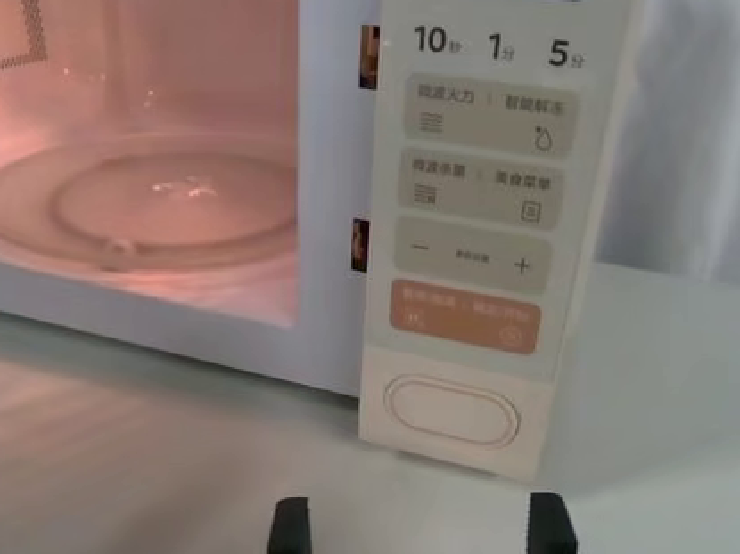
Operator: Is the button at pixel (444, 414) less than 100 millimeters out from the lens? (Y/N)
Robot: N
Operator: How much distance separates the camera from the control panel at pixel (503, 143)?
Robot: Around 24.2 centimeters
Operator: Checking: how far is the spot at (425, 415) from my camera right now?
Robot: Around 30.3 centimeters
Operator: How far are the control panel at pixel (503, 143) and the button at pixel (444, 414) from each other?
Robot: Around 12.0 centimeters
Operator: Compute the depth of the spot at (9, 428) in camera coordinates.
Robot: Around 33.3 centimeters
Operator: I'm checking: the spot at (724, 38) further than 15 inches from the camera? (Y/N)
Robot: Y
